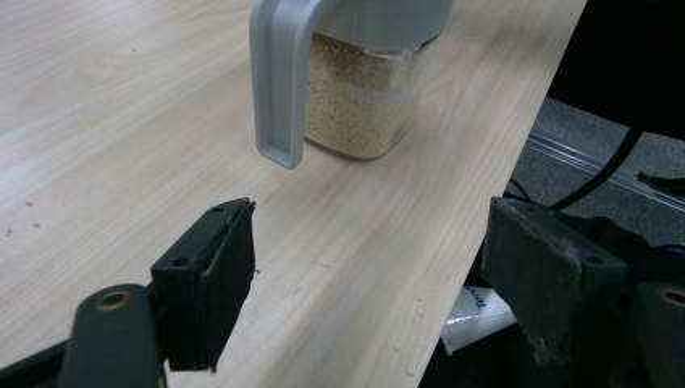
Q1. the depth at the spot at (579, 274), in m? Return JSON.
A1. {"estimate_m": 0.065}

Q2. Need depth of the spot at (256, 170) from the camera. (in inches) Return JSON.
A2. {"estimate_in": 7.3}

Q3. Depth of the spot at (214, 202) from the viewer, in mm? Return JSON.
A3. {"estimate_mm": 171}

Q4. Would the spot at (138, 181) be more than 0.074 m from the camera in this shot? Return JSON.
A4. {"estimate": true}

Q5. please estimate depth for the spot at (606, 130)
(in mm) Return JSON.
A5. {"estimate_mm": 1190}

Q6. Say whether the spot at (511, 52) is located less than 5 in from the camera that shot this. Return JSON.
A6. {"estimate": false}

